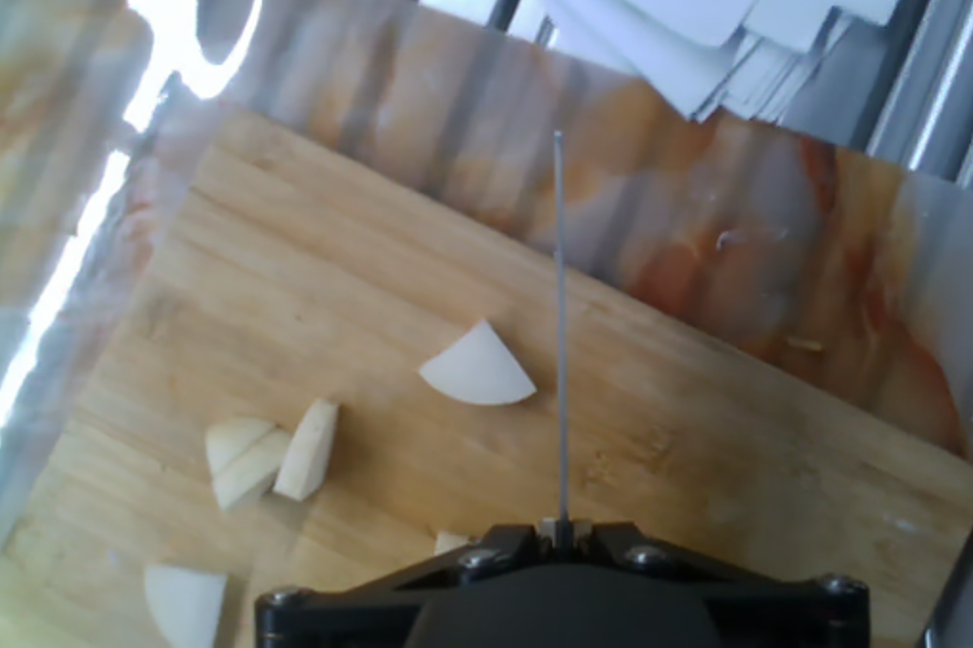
Input: Looking at a transparency of this image from the side where it reads correctly, is the board at (x=320, y=278) to the left or right?
1) right
2) left
Output: 2
Input: Which way, left or right, should the robot turn its wrist to bring the board at (x=320, y=278) to the middle of the picture?
1) right
2) left
Output: 2
